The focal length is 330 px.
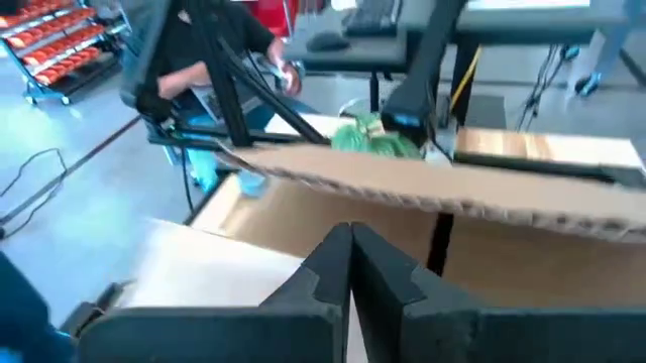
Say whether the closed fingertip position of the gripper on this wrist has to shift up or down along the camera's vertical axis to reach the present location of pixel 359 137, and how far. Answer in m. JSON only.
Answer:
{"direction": "up", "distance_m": 0.091}

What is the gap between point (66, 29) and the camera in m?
3.097

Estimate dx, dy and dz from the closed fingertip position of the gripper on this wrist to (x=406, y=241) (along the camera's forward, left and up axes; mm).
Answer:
(418, -128, -76)

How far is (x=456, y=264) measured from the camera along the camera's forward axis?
477mm

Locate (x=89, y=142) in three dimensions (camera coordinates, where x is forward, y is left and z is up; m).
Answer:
(2.416, 1.723, 0.303)

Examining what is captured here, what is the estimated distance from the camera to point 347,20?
0.950 meters

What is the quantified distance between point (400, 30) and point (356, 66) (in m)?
0.160

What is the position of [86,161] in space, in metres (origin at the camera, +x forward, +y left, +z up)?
(2.239, 1.618, 0.148)

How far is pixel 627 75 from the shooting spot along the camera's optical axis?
2.028 metres

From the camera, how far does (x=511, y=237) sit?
0.498m

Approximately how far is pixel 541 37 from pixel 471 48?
0.436 ft

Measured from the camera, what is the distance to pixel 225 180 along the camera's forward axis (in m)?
0.704

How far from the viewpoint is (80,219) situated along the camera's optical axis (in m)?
1.818

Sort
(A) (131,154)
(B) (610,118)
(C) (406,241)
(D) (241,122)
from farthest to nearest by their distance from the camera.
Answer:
1. (A) (131,154)
2. (B) (610,118)
3. (D) (241,122)
4. (C) (406,241)

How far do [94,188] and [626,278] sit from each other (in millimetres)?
2406

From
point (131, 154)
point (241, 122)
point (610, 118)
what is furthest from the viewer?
point (131, 154)

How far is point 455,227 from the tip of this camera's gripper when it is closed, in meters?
0.468

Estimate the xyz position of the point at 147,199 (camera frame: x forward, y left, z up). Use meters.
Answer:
(1.876, 0.994, -0.092)

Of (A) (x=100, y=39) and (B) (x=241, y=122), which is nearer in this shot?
(B) (x=241, y=122)

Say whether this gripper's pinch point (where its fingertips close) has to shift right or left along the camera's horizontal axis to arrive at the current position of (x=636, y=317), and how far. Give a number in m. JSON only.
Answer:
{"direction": "right", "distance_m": 0.023}

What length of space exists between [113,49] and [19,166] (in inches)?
70.27

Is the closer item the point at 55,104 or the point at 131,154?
the point at 131,154

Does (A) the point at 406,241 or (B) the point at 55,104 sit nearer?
(A) the point at 406,241

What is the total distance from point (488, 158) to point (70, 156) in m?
2.688

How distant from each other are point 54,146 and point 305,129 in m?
2.665

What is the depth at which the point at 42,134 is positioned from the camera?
2.590 m

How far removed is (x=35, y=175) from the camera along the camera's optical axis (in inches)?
85.61
